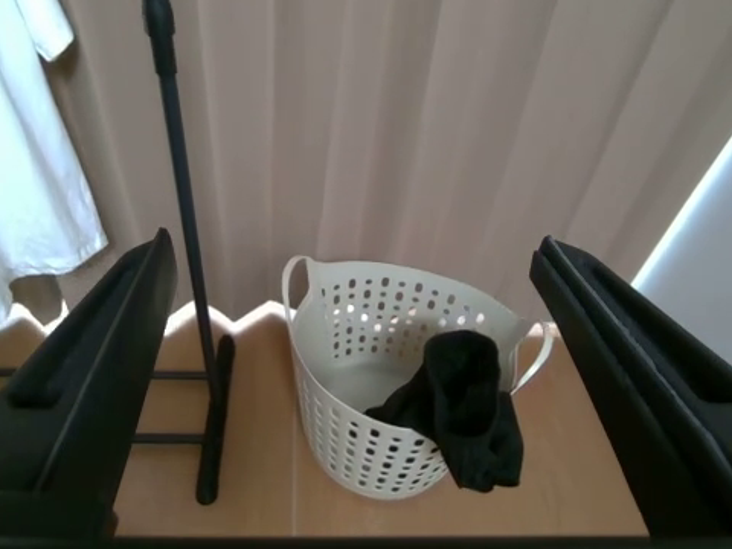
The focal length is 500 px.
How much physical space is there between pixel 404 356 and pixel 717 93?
857mm

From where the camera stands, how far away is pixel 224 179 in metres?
1.012

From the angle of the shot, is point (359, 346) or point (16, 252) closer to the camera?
point (16, 252)

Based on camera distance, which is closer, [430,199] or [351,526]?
[351,526]

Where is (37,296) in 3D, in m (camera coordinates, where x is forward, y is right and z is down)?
(1.131, -0.812, 0.055)

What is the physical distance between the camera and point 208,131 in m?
0.934

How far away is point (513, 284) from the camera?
137.8 cm

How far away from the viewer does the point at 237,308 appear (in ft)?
4.168

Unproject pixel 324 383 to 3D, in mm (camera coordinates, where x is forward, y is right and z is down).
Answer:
(1149, -100, 258)

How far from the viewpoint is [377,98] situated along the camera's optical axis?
0.954 metres

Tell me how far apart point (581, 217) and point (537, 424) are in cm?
51.6

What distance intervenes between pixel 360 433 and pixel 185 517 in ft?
1.296

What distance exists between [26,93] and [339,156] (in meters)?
0.577

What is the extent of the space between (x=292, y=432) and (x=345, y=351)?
9.03 inches

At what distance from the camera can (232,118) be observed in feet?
3.043

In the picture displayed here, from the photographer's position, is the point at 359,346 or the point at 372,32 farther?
the point at 359,346

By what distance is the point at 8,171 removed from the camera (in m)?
0.759

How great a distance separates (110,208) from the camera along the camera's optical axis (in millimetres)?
1006

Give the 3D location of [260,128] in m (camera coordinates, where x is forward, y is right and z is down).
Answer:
(0.956, -0.210, -0.288)

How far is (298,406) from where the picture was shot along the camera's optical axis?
1.130 meters

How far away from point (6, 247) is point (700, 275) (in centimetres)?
144.4
